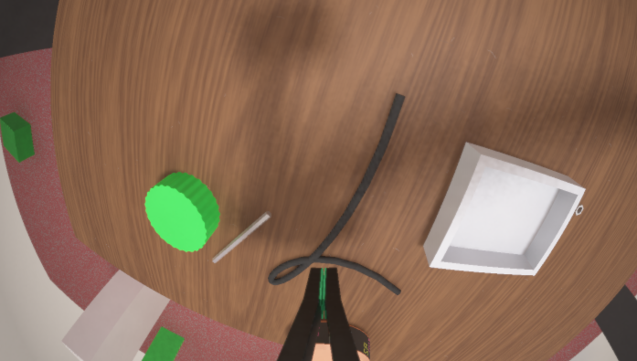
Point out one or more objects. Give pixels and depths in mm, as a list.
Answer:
- cap [183, 211]: 171 mm
- nut [578, 209]: 147 mm
- tray [500, 215]: 160 mm

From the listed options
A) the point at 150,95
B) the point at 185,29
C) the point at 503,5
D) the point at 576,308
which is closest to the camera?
the point at 503,5

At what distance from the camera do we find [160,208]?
174mm

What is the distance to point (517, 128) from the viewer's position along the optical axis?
0.134 meters

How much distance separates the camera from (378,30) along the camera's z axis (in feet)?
0.414

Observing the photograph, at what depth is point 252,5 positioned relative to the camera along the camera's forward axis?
5.06 inches

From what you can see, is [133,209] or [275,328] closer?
[133,209]

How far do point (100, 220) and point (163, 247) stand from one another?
4.13 inches

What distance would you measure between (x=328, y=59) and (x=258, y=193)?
0.332 feet

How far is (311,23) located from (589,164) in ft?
0.788

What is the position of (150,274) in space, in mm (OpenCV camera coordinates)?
(-204, 113, 257)

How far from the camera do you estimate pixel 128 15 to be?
0.445ft

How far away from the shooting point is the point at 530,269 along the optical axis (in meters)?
0.155

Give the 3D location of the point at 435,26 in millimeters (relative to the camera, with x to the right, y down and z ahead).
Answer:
(65, -87, 119)

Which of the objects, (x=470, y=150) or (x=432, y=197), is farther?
(x=432, y=197)

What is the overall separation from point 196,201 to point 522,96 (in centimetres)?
23.1

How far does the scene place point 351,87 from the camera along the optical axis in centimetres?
14.3

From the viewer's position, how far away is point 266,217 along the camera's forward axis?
0.184m
